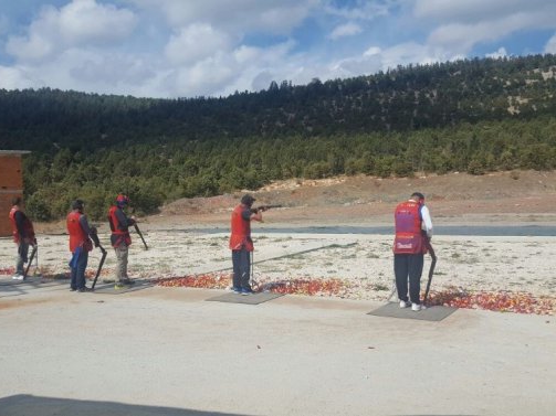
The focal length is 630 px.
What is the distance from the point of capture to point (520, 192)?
150 feet

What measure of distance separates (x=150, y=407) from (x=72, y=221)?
691 centimetres

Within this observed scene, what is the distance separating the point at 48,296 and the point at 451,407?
8.11 metres

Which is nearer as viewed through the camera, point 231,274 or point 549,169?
point 231,274

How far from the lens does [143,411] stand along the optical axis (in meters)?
4.99

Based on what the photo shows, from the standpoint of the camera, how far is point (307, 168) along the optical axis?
56.9m

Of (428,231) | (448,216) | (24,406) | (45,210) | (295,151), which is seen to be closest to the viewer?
(24,406)

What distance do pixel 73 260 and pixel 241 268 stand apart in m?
3.16

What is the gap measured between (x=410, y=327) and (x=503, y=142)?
51826mm

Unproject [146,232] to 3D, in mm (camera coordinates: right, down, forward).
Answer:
(-6337, 1172, 30482)

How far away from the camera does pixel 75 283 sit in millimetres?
11421

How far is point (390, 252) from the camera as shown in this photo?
17507 mm

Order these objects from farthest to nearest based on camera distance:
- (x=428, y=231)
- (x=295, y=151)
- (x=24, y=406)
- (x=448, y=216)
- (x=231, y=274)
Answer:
(x=295, y=151) > (x=448, y=216) > (x=231, y=274) > (x=428, y=231) > (x=24, y=406)

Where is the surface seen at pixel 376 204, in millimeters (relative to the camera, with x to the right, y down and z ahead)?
(6909, -233, 44098)

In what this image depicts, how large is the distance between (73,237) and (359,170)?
44.7 m

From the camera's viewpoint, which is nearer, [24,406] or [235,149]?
[24,406]

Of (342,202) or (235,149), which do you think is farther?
(235,149)

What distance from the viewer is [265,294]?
34.4 feet

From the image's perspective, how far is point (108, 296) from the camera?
1088 centimetres

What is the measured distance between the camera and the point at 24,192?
168 ft

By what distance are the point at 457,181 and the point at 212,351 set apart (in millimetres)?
44472

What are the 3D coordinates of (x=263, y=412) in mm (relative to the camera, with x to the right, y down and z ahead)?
(-111, 1590, 4901)

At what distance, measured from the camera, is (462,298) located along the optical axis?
9.68m
